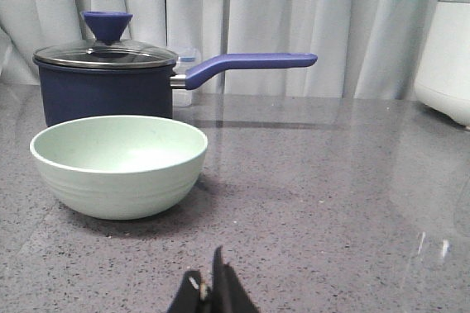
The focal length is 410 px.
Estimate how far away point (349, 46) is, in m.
0.706
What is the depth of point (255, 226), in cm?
31.5
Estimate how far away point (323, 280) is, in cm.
25.8
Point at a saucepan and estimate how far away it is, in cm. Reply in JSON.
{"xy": [107, 74], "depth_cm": 43.0}
